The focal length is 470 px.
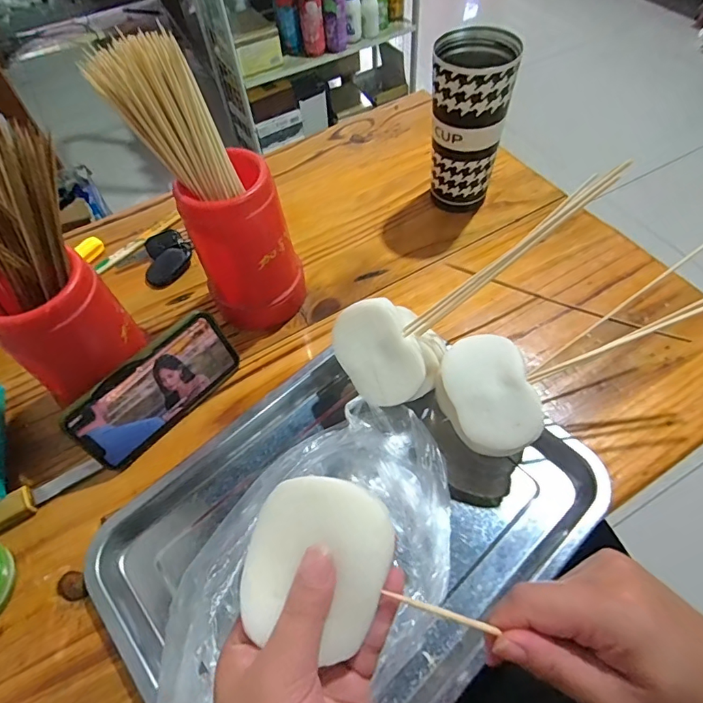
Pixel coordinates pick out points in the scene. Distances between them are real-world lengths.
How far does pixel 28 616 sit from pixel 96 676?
0.07m

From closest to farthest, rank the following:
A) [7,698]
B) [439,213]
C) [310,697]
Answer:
1. [310,697]
2. [7,698]
3. [439,213]

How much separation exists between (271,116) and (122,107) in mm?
1285

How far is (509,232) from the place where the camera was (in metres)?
0.55

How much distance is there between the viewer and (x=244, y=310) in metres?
0.46

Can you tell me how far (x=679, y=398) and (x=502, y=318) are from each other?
0.17m

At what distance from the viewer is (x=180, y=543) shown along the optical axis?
380 millimetres

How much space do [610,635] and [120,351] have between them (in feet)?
1.23

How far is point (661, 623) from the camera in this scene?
20.6cm

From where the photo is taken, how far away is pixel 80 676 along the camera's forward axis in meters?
0.33

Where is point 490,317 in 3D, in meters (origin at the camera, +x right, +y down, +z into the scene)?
(0.141, -0.035, 0.483)

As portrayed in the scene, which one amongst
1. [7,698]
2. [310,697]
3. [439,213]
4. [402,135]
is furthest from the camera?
[402,135]

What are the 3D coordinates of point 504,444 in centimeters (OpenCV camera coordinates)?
(11.2, 6.8, 34.8)

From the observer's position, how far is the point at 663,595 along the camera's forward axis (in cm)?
22.0

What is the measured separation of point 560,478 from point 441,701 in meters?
0.18

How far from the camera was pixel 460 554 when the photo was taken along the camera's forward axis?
1.175 ft

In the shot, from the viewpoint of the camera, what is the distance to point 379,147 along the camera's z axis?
2.114ft

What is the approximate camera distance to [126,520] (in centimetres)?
37.5

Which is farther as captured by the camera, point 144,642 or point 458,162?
point 458,162

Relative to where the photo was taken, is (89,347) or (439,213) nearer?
(89,347)

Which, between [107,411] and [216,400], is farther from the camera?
[216,400]

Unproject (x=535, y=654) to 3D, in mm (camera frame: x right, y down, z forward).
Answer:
(84, 138, 216)

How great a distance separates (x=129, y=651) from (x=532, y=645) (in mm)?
265
